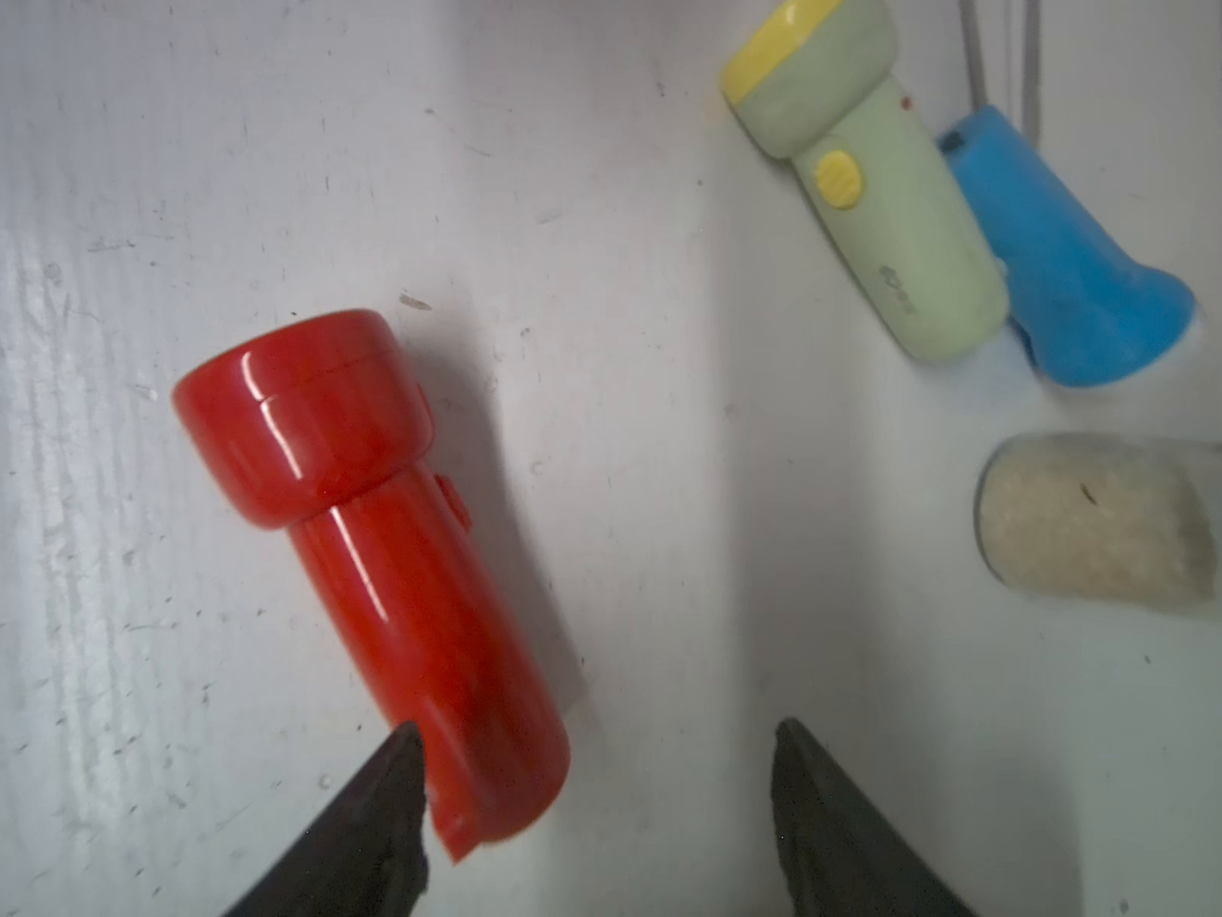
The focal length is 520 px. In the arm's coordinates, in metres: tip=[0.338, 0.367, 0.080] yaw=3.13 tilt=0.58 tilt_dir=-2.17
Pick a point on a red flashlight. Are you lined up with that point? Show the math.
Red flashlight: at (308, 418)
Where the gripper would land: (530, 633)
Gap right in the picture ≈ -0.055 m
Gap up in the picture ≈ 0.057 m
Picture right, in the arm's axes = (cos(yaw), sin(yaw)) = (cos(3.13), sin(3.13)) = (-1.000, 0.012)
Picture up, in the arm's axes = (-sin(yaw), cos(yaw)) = (-0.012, -1.000)
Move = gap right · picture right + gap up · picture up = -0.055 · (-1.000, 0.012) + 0.057 · (-0.012, -1.000) = (0.054, -0.058) m
Target = tip + move = (0.338, 0.367) + (0.054, -0.058) = (0.392, 0.309) m
Distance to move = √(0.054² + (-0.058)²) = 0.079 m
Lined up (within 0.02 m)? 0.079 ≥ 0.02, so no
